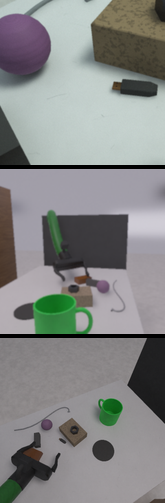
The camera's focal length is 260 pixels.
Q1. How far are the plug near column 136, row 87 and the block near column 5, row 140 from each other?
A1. 10.0 cm

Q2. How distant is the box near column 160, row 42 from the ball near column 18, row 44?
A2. 10.5 cm

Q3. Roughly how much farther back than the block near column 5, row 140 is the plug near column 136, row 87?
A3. 4.1 cm

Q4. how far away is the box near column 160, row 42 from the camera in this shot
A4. 19.0 cm

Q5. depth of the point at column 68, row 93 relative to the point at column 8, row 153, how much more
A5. 6.0 cm

